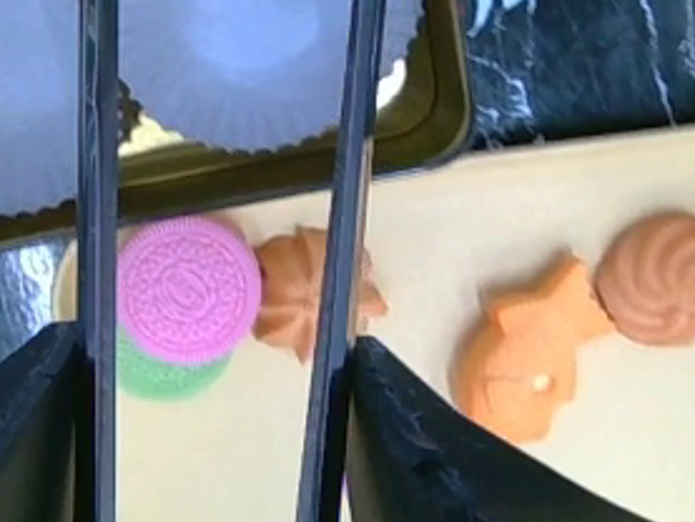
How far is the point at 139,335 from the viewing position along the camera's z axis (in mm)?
284

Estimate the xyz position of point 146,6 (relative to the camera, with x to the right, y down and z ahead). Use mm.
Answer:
(-53, -67, 250)

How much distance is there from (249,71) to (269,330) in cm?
8.0

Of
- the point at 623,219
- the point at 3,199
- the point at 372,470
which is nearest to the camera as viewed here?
the point at 372,470

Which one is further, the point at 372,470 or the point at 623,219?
the point at 623,219

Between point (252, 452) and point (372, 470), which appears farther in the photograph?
point (252, 452)

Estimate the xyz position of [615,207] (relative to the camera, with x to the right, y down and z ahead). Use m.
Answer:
(0.081, -0.017, 0.310)

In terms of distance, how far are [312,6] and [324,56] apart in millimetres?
14

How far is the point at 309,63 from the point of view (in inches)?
10.44

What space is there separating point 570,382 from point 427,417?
214mm

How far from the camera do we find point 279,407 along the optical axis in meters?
0.317

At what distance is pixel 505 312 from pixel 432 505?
0.719 ft

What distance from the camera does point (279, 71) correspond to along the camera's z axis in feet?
0.866

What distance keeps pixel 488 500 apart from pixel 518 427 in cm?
23.2

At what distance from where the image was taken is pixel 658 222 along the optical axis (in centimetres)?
30.8

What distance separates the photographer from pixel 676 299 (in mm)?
307

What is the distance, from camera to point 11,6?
244 millimetres

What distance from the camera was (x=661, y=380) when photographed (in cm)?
33.0

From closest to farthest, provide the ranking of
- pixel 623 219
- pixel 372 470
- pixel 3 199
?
pixel 372 470, pixel 3 199, pixel 623 219

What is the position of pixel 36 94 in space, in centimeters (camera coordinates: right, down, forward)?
(-8.3, -4.5, 25.3)

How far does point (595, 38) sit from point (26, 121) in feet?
0.549

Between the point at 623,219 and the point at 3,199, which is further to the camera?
the point at 623,219

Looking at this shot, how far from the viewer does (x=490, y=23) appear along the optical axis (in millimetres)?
292
